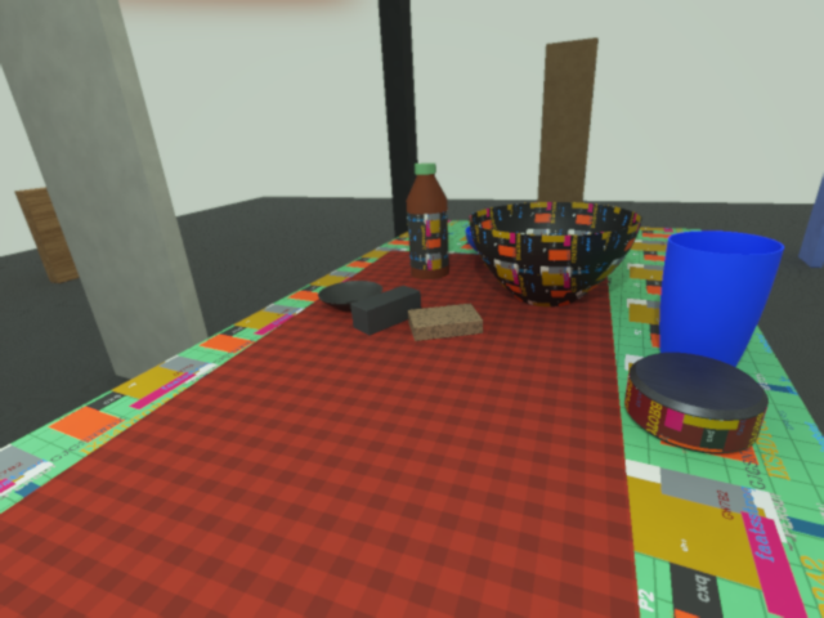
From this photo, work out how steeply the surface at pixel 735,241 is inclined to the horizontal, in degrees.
89 degrees
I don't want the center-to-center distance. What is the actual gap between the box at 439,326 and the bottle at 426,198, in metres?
0.15 meters
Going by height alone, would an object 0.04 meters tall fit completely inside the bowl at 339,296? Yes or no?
no
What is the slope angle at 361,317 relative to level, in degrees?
89 degrees
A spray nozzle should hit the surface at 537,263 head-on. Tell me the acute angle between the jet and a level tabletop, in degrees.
22 degrees
